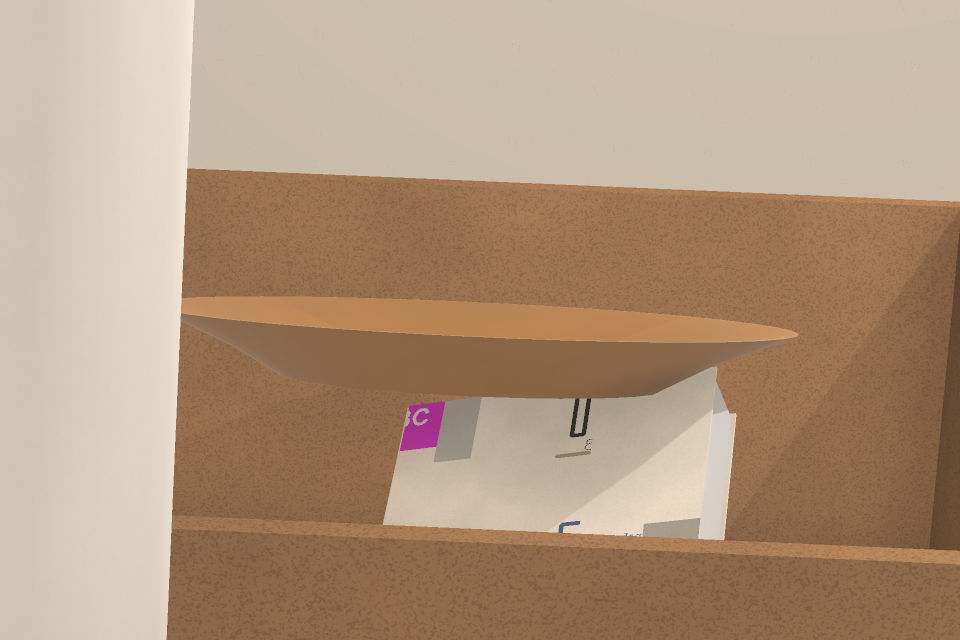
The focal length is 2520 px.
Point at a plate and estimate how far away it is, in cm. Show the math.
Position in the image: (474, 354)
Edge pixels: (215, 337), (731, 360)
Apparent size = √((731 − 215)² + (360 − 337)²) = 517 px
Physical size ≈ 17.8 cm
Distance from the camera = focal length × physical size ÷ apparent size = 2520 × 17.8 ÷ 517 = 86.8 cm
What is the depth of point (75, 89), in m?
0.466
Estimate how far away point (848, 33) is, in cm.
438.6
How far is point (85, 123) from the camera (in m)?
0.468
